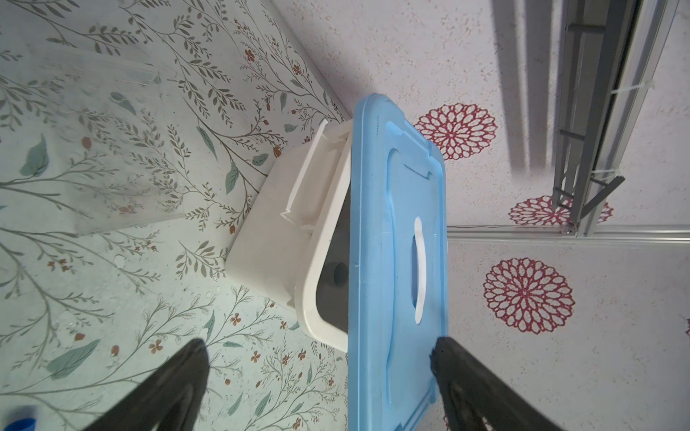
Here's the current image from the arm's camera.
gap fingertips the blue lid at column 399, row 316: 17.1 cm.
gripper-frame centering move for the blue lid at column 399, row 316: 7.6 cm right, 10.7 cm down.
